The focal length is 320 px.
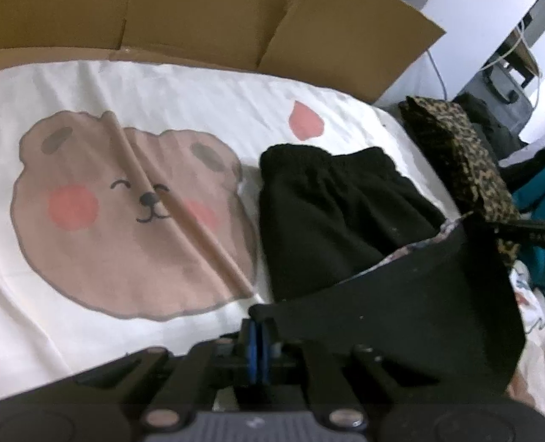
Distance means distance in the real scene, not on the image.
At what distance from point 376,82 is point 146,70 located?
35.9cm

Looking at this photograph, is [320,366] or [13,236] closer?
[320,366]

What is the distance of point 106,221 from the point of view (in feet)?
0.595

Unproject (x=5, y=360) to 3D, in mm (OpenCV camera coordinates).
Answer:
(-138, 68, 107)

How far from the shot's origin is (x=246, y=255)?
0.217 meters

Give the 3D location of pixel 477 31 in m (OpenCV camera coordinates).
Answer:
(0.381, -0.363, 0.412)

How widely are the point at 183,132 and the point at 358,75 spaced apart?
32.8cm

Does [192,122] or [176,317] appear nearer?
[176,317]

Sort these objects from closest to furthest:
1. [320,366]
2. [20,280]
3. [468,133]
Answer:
1. [320,366]
2. [20,280]
3. [468,133]

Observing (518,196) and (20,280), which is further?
(518,196)

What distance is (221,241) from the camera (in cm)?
21.3

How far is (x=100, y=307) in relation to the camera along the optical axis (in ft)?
0.496

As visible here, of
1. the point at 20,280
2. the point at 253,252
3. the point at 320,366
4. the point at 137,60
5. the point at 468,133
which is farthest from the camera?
the point at 468,133

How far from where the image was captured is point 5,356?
4.24 inches

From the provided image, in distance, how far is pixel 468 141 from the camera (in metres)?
0.428

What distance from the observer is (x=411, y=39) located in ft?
1.265

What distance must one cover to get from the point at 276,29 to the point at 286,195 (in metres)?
0.278

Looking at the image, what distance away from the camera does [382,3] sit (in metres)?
0.335

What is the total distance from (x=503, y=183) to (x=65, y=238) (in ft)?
2.042

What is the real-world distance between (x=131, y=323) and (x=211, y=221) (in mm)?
92

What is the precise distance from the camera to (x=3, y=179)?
157 millimetres

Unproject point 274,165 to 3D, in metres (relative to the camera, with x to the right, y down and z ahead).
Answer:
(0.002, -0.043, 0.244)

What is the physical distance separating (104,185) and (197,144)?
93mm
